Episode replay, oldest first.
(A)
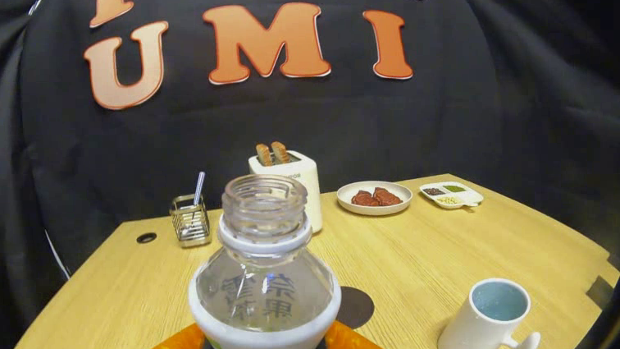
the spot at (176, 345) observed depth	8.8 cm
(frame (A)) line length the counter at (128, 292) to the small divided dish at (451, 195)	78.3 cm
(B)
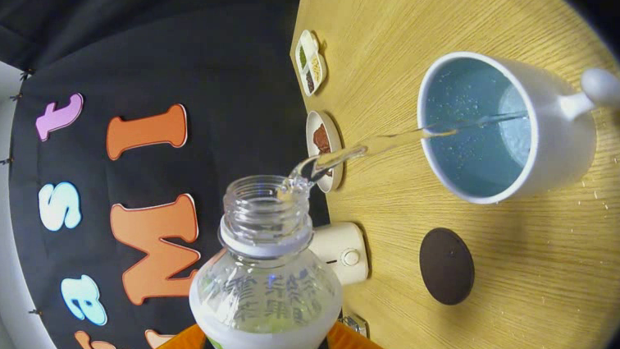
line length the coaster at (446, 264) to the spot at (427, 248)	3.8 cm
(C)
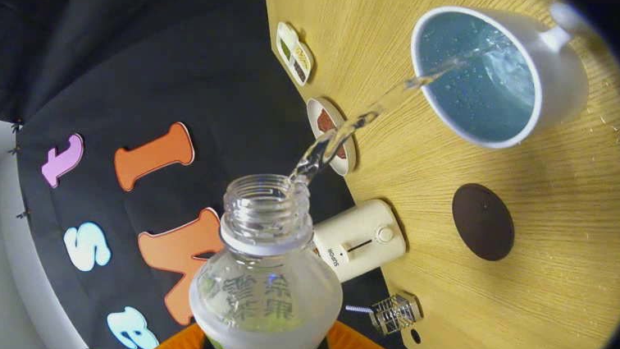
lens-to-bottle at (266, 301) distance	8.3 cm
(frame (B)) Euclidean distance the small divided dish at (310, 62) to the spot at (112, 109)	70.4 cm
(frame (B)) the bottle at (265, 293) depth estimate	8.3 cm
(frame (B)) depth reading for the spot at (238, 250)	8.3 cm
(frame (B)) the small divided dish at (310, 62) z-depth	57.7 cm
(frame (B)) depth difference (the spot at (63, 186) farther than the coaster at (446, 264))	39.7 cm
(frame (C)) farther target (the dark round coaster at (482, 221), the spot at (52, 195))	the spot at (52, 195)
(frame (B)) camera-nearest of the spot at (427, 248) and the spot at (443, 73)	the spot at (443, 73)
